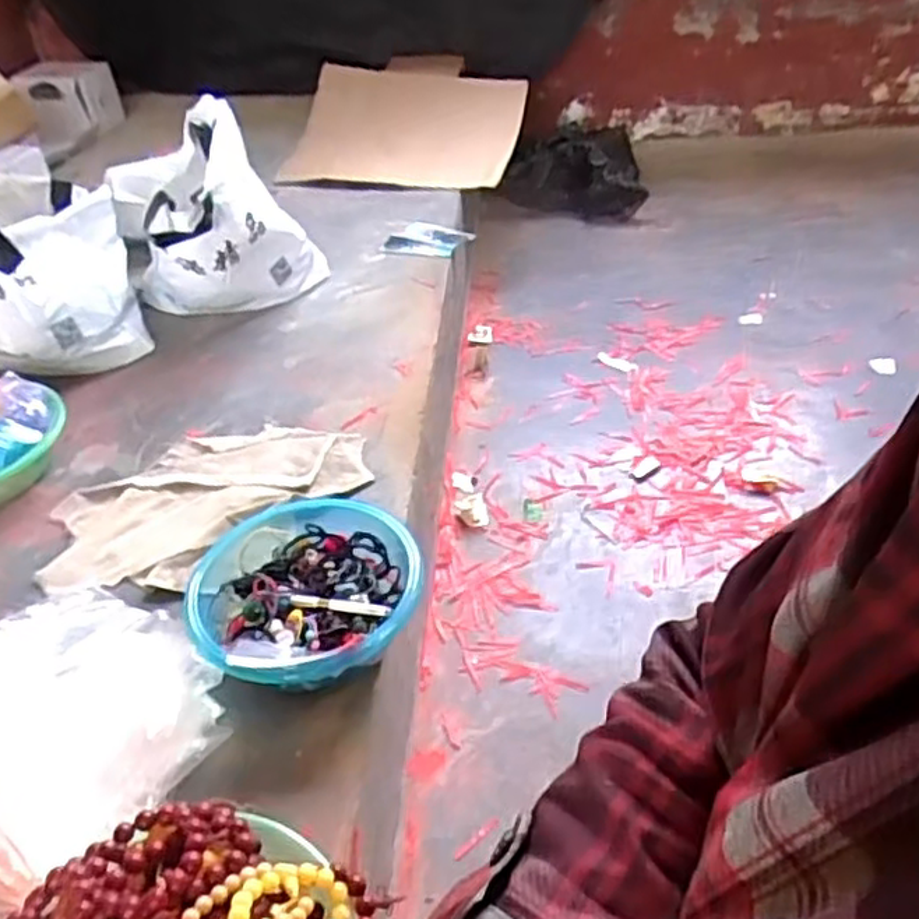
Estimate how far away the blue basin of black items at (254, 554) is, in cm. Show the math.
Edges: (184, 592), (423, 592)
Actual span ≈ 23.6 cm
Span in the image = 423 - 184 = 239 px
Focal length ≈ 840 px
Depth = focal length * actual span / span in the image = 840 * 23.6 / 239 = 82.9 cm
